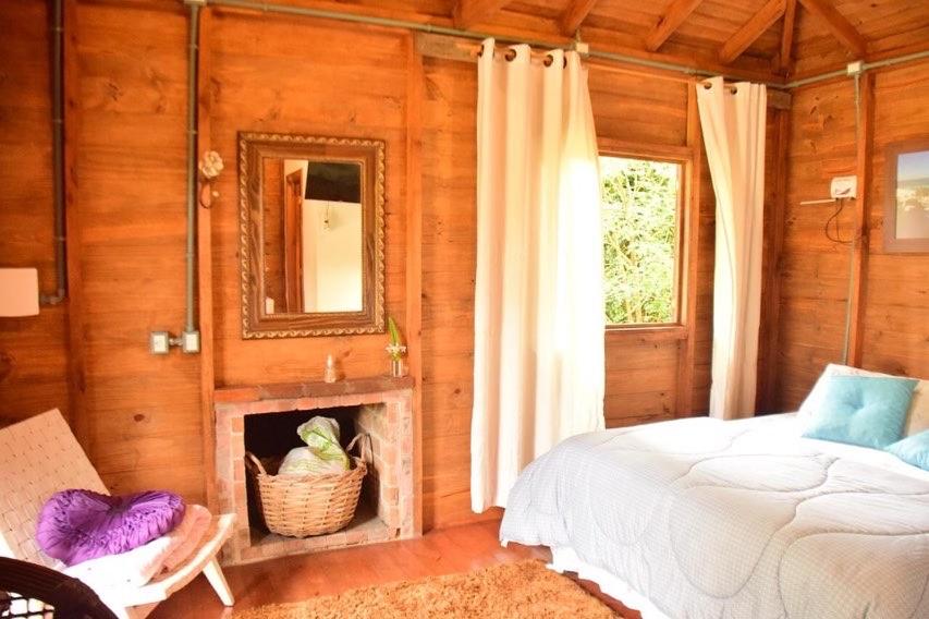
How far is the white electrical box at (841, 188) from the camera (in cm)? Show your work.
Opposite edges: (829, 187), (857, 187)
Real size ~ 15.1 cm
Size in pixels = 857 - 829 = 28 px
Focal length ~ 720 px
Distance = focal length * real size / size in pixels = 720 * 15.1 / 28 = 388.3 cm
